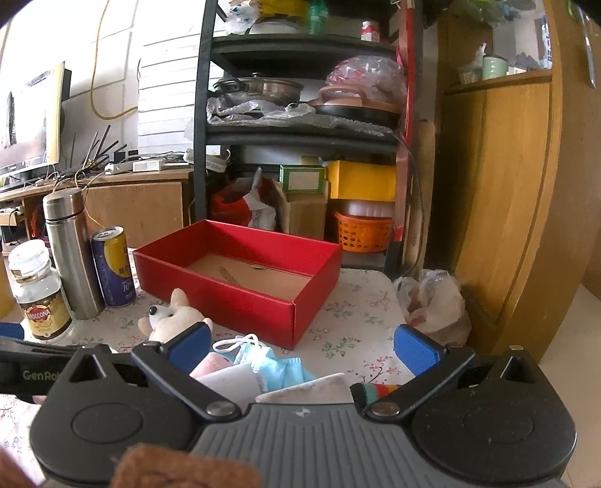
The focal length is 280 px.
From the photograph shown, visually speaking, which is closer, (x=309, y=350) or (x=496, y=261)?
(x=309, y=350)

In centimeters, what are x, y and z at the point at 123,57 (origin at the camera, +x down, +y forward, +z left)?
(-92.8, 81.6, 81.3)

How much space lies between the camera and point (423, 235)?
2.475ft

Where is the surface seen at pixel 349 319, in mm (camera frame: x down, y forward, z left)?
(80, 377, -64)

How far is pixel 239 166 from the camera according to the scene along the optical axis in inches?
40.63

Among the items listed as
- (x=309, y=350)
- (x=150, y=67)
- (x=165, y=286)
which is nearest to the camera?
(x=309, y=350)

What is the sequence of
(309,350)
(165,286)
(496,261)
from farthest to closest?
(496,261) → (165,286) → (309,350)

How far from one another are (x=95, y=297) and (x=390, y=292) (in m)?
0.46

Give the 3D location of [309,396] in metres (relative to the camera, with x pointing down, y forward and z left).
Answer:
(0.082, 0.157, -0.004)

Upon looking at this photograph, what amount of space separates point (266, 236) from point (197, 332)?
0.38m

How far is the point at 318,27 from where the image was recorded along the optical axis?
0.62 metres

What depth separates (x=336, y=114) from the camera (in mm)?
634

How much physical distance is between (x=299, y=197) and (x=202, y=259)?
41.9cm

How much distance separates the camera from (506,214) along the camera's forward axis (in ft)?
1.83

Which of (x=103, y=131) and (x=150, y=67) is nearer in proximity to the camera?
(x=150, y=67)

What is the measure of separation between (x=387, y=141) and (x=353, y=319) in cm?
49.5

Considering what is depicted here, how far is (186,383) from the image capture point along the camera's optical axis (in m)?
0.06

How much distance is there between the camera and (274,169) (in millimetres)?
1027

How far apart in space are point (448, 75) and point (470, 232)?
64.0 centimetres

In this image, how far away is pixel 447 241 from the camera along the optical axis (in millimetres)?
880

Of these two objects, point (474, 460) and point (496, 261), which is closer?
point (474, 460)

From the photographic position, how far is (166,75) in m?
0.83

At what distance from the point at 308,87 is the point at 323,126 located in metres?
0.43
